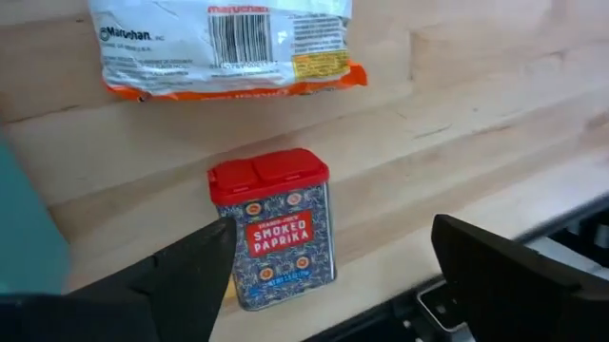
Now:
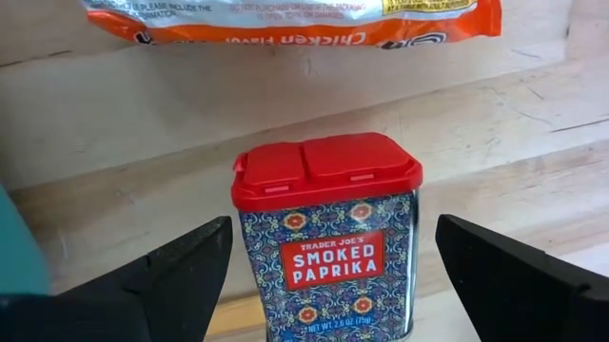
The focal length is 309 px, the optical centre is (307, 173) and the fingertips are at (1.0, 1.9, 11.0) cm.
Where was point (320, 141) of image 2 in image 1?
[264, 156]
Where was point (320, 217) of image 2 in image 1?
[269, 204]
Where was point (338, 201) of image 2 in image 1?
[279, 193]
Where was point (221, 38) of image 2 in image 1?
[197, 98]
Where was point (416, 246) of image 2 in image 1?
[331, 218]
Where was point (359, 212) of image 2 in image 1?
[292, 199]
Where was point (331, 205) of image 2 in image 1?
[275, 196]
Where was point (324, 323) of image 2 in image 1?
[278, 278]
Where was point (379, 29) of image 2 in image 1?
[294, 88]
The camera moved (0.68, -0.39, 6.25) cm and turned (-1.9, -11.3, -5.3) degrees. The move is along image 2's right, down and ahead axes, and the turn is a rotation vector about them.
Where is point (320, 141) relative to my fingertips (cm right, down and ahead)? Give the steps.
In image 1: (264, 156)
Lens distortion: small
Without the rotation = (264, 156) rotated by (1.9, 11.3, 5.3) degrees = (327, 145)
Parallax in x = 327 - 320 = 7 px, too small to triangulate
Estimated depth ≈ 13.2 cm
Right of the camera = (x - centre x) × depth / focal length = (320 - 307) × 13.2 / 309 = 0.6 cm
Down from the camera = (y - centre y) × depth / focal length = (141 - 173) × 13.2 / 309 = -1.4 cm
Offset = (right, down, depth) - fingertips = (0.6, -1.4, 13.2) - (1.0, 1.9, 11.0) = (-0.4, -3.3, 2.2) cm
Between the fingers? no
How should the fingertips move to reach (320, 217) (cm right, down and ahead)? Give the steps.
In image 1: (269, 204)
Lens distortion: small
Without the rotation = (269, 204) rotated by (1.9, 11.3, 5.3) degrees = (328, 193)
Parallax in y = 193 - 217 = -24 px
Pixels from centre = 193 - 173 = 20 px
Depth = (focal length × move down - pixels from centre × move ahead) / parallax = (309 × (-0.39) - 20 × 6.25) / (-24) = (-120.51 - 125) / (-24) = -245.51 / (-24) = 10.2 cm
Right of the camera = (x - centre x) × depth / focal length = (320 - 307) × 10.2 / 309 = 0.4 cm
Down from the camera = (y - centre y) × depth / focal length = (217 - 173) × 10.2 / 309 = 1.5 cm
Offset = (right, down, depth) - fingertips = (0.4, 1.5, 10.2) - (1.0, 1.9, 11.0) = (-0.6, -0.4, -0.8) cm
Between the fingers? yes
